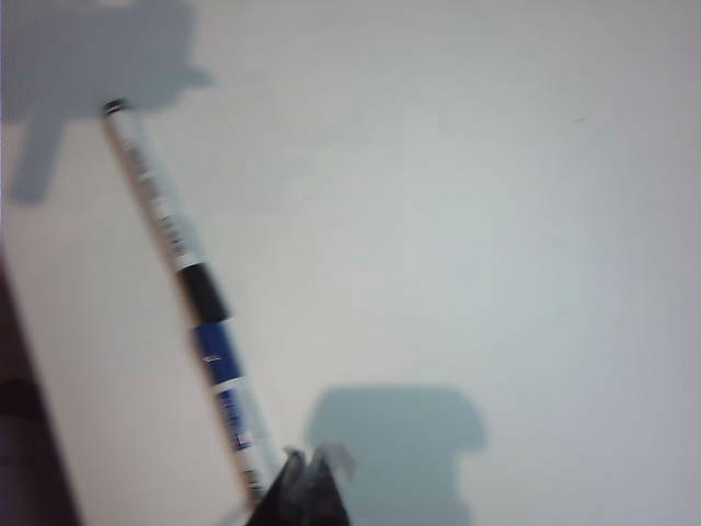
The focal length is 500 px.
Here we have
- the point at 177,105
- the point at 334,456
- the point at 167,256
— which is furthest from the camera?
the point at 177,105

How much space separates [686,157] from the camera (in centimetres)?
31.7

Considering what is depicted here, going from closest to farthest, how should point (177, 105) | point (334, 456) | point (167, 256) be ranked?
point (334, 456), point (167, 256), point (177, 105)

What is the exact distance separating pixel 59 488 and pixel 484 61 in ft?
1.136

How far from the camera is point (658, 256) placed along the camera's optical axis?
0.968 ft

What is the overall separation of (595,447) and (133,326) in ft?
0.819

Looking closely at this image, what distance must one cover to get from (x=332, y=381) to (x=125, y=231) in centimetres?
14.3

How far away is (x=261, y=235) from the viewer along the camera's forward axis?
0.285 metres

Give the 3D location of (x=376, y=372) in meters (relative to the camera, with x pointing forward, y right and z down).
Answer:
(0.265, 0.010, 0.059)

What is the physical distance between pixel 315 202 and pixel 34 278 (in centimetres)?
15.7

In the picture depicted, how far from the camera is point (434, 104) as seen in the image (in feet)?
1.048

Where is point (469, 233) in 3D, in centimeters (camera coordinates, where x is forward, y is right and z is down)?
(29.3, 6.6, -1.6)

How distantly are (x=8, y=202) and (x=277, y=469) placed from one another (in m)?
0.211

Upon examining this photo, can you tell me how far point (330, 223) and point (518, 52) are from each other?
17.7 centimetres

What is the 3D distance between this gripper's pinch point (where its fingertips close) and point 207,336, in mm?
170

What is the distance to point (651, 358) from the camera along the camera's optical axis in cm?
27.5

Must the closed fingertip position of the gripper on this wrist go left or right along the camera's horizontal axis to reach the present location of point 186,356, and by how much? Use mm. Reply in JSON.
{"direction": "left", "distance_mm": 80}

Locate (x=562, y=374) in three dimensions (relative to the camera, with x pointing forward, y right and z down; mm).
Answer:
(270, 111, 61)

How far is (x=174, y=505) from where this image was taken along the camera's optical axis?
0.239m

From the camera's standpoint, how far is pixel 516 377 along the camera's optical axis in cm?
26.8

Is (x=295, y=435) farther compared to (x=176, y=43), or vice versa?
(x=176, y=43)

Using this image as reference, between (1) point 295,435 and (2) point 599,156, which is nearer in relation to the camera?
(1) point 295,435

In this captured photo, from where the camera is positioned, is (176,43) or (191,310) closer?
(191,310)

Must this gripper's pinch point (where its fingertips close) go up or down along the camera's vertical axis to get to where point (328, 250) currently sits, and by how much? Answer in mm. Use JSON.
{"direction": "up", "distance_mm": 43}

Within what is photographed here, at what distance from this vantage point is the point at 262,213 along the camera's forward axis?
289 millimetres

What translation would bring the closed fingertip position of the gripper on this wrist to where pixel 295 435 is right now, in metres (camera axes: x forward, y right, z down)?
(0.157, -0.022, 0.051)

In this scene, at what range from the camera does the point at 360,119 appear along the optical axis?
31.3cm
